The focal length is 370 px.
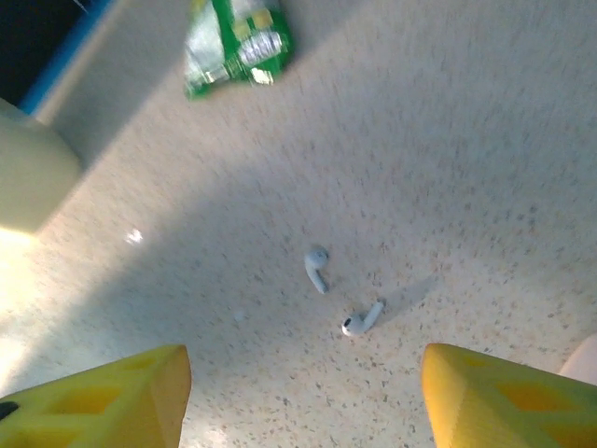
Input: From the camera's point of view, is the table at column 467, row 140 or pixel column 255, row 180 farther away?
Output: pixel column 255, row 180
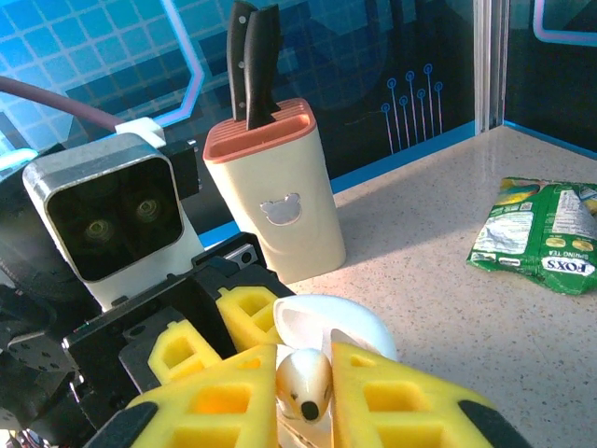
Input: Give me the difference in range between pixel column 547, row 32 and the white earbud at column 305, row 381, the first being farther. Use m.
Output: 0.485
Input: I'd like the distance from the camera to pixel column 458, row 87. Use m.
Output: 0.695
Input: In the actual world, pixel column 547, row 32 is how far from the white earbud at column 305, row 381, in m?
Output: 0.705
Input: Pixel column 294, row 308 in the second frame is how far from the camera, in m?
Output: 0.114
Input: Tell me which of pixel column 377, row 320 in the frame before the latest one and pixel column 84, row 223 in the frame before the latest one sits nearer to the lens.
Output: pixel column 377, row 320 in the frame before the latest one
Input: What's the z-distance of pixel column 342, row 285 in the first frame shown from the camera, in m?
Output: 0.263
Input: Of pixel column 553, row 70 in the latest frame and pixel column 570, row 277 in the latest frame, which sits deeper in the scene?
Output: pixel column 553, row 70 in the latest frame
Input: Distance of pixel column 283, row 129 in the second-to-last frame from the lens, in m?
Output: 0.330
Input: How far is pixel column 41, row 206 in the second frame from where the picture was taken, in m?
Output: 0.108
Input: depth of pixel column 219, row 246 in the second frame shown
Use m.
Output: 0.184
